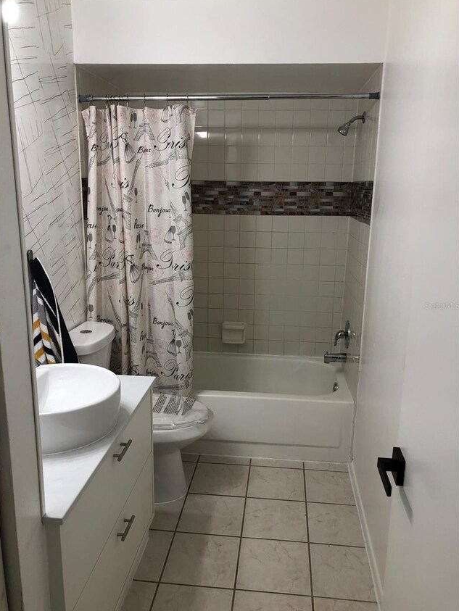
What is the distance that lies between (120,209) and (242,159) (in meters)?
1.13

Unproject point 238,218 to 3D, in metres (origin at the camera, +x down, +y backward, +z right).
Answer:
(-0.61, -3.48, 0.06)

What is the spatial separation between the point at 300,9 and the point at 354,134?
3.41 feet

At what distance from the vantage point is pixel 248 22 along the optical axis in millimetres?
2404

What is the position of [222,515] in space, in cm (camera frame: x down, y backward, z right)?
(105, -249, -4)

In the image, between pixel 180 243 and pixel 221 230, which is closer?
pixel 180 243

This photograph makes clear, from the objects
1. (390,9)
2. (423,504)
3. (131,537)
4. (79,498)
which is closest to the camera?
(423,504)

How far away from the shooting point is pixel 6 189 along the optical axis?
100cm

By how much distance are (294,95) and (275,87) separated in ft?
1.92

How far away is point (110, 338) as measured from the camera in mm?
2554

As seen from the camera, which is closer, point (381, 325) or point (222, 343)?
point (381, 325)

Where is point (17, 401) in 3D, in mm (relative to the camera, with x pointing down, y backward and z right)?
(201, -1047, -445)

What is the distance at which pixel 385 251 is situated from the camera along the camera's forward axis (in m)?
2.17

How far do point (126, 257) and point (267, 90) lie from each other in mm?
1405

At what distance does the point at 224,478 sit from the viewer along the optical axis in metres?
2.81

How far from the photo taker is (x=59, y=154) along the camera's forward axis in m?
2.39

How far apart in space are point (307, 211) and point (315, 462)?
5.39 ft

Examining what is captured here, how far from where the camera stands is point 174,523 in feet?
7.95

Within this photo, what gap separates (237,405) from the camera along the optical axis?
2928mm

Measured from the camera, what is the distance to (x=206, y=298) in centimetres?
366

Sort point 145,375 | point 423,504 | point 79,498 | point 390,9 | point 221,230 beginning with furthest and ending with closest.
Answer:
point 221,230
point 145,375
point 390,9
point 79,498
point 423,504

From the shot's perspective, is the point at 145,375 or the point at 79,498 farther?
the point at 145,375

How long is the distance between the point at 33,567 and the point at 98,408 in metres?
0.49
